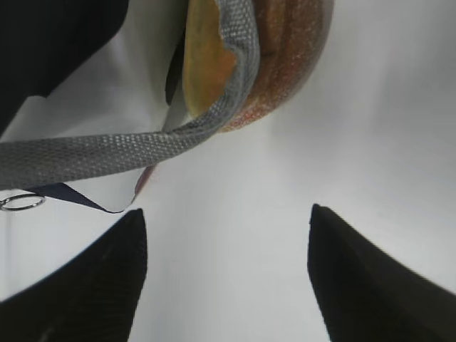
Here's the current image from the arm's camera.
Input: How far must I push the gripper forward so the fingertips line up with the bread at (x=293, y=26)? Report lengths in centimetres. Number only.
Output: 7.1
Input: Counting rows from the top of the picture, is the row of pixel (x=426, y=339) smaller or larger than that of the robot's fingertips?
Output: Larger
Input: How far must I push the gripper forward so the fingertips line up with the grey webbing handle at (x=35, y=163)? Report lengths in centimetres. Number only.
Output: 0.7
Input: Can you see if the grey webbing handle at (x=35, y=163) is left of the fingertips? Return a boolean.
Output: True
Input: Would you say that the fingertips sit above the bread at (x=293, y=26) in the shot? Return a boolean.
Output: False
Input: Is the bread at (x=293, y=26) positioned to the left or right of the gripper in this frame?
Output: right
